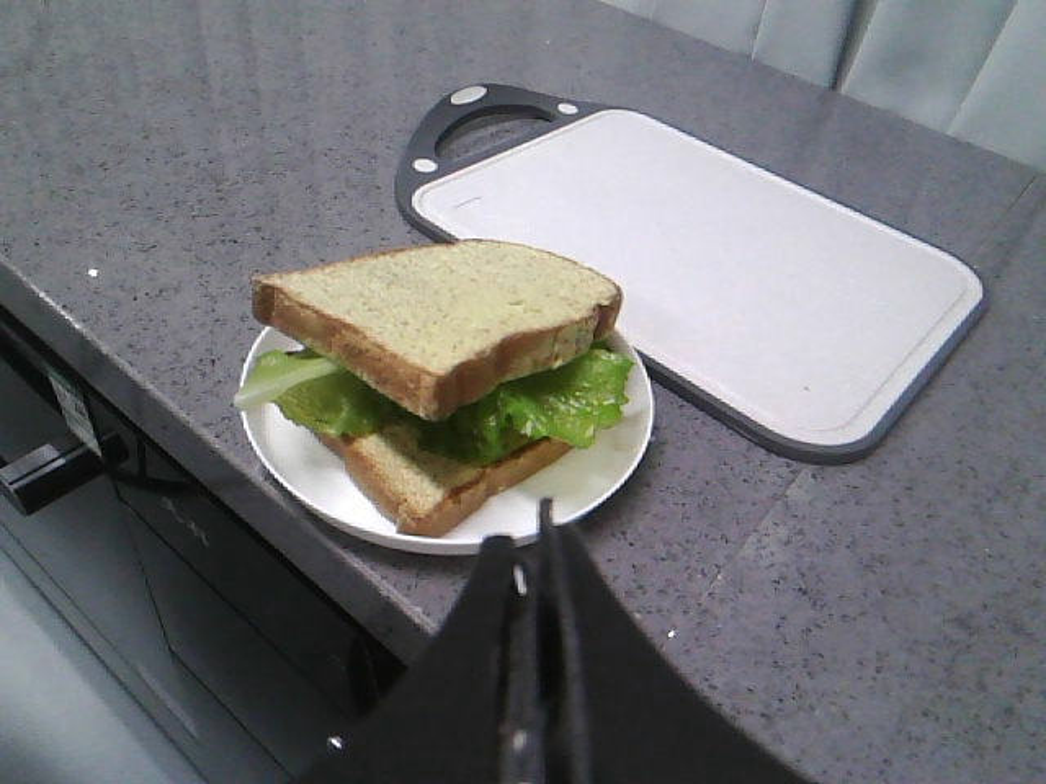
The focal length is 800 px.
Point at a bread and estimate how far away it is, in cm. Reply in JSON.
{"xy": [433, 322], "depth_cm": 31.4}
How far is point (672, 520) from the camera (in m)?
0.35
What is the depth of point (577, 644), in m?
0.08
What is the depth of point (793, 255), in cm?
50.4
